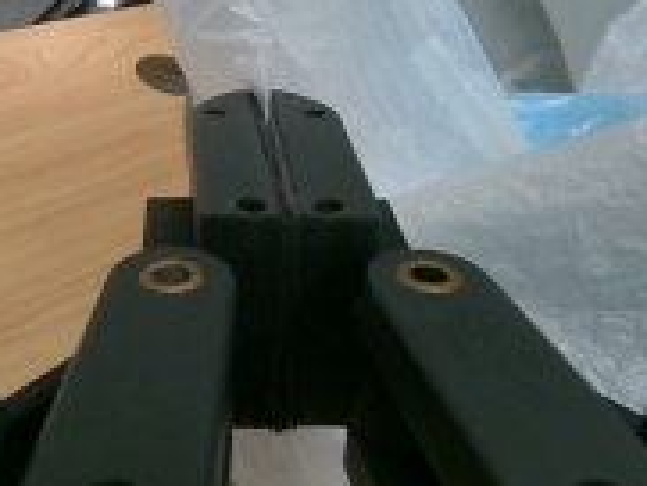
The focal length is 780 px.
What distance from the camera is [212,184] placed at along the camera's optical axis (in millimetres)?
92

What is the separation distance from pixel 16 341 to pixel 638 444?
0.315m

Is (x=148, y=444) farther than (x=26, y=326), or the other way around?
(x=26, y=326)

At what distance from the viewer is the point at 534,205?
147 millimetres

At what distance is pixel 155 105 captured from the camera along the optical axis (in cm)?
49.5

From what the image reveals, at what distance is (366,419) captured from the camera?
0.288 ft

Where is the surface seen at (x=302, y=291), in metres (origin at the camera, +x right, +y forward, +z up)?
(-0.003, 0.089, -0.005)

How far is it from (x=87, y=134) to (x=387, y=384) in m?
0.410

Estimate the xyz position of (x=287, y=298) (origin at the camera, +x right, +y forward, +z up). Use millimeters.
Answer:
(-4, 89, -6)

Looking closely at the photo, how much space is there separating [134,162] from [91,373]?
40.0 centimetres

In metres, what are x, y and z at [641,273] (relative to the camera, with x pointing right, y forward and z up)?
(0.054, 0.143, -0.005)

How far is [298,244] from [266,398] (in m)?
0.019

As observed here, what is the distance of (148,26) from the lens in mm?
565

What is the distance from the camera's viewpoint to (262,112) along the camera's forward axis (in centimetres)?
12.7

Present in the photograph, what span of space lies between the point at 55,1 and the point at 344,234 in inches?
71.56

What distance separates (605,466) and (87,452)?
3.8 cm

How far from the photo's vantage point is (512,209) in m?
0.147

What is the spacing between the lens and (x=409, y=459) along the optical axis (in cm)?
8.2

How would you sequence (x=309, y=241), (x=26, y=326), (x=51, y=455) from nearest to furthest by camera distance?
1. (x=51, y=455)
2. (x=309, y=241)
3. (x=26, y=326)

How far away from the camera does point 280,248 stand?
87mm

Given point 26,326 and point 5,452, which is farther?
point 26,326

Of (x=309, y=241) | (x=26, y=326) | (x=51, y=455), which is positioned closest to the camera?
(x=51, y=455)
